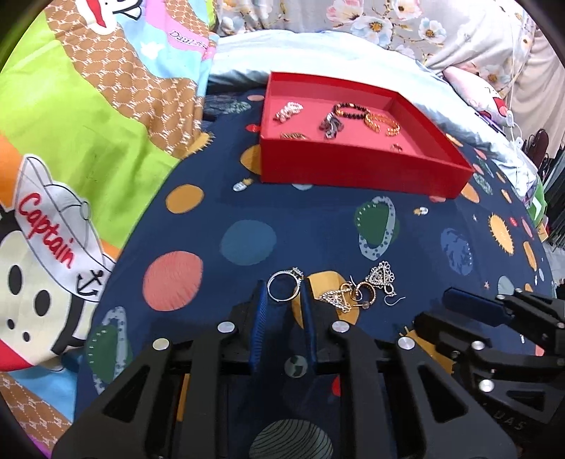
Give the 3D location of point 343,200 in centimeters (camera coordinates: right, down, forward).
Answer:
(5.4, -2.7, 18.9)

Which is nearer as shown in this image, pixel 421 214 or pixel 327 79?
pixel 421 214

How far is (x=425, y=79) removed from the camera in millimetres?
650

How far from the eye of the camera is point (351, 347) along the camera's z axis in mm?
66

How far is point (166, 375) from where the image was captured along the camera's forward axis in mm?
53

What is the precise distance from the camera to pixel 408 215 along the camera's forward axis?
0.184 metres

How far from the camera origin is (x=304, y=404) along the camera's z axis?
3.78 inches

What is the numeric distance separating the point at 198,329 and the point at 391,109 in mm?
446

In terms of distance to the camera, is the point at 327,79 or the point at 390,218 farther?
the point at 327,79

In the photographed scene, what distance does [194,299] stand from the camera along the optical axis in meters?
0.129

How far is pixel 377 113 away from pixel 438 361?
0.380 m

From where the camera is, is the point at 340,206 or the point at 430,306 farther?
the point at 340,206

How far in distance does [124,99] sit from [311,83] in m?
0.295

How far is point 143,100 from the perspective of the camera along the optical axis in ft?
0.725

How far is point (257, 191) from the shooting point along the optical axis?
18.8cm

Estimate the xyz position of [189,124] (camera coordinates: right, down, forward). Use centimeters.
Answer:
(-13.4, -15.2, 26.7)

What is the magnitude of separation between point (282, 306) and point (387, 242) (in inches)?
3.99
